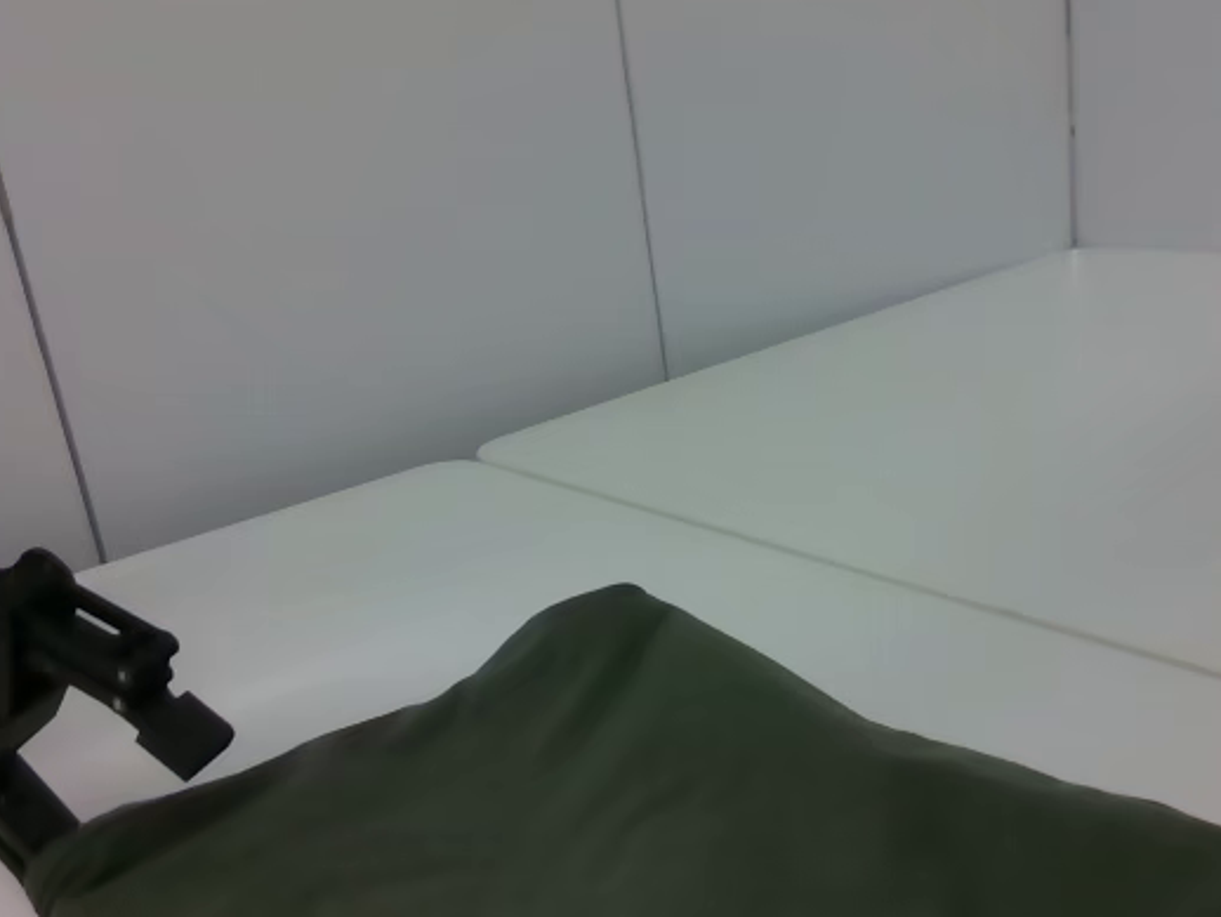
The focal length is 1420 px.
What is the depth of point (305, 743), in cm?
50.5
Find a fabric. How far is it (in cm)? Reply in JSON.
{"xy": [632, 838], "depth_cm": 41.5}
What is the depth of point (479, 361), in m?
0.92
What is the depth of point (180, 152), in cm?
78.9
